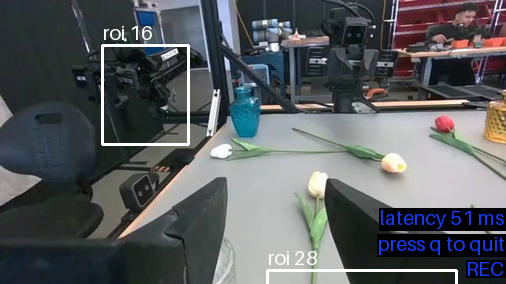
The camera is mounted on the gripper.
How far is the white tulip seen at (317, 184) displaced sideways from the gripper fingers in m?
right: 0.088 m
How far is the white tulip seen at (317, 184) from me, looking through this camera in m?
0.403 m
